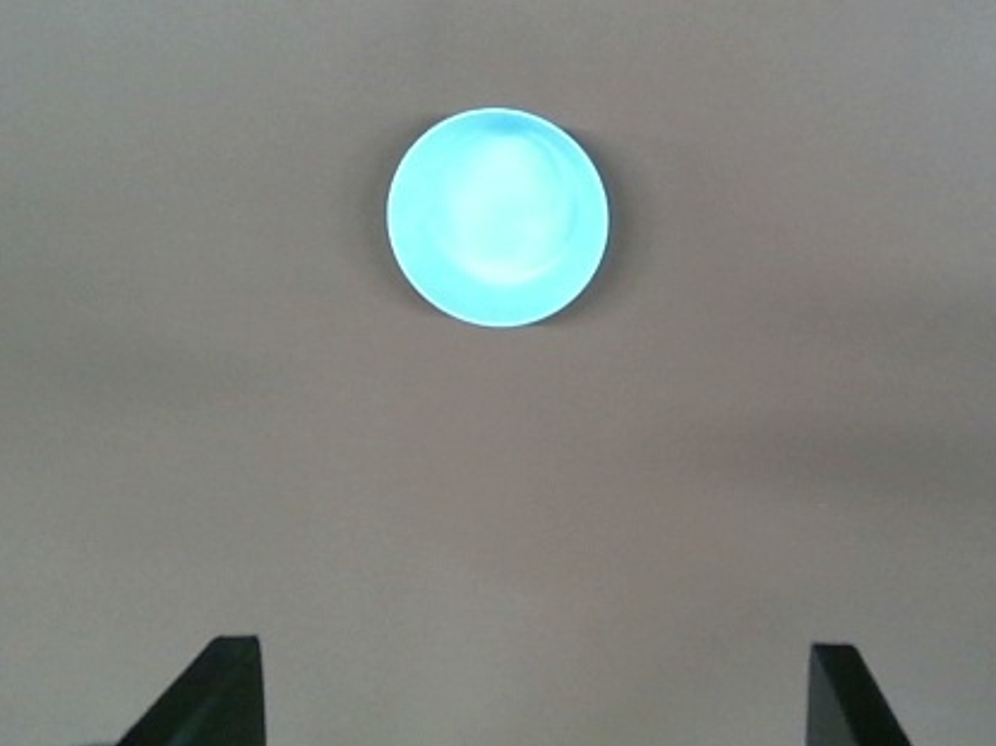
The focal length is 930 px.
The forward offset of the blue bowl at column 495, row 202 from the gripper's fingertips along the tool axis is 390mm.
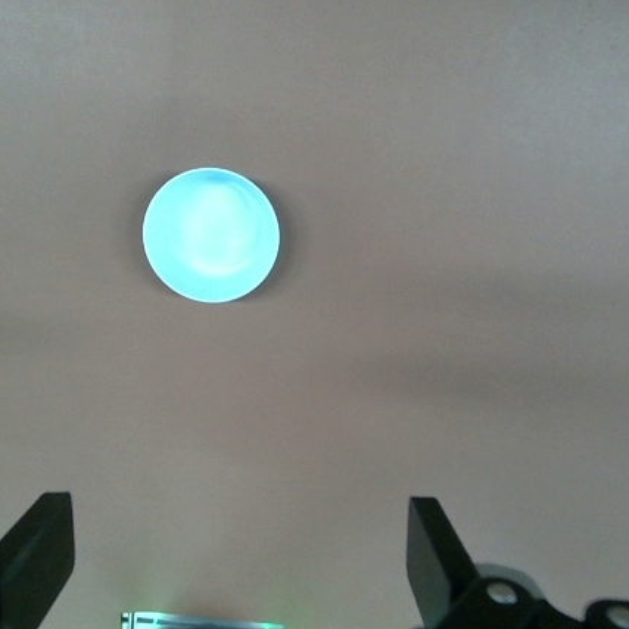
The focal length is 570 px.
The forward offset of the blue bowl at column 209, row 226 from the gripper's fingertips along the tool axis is 387mm.
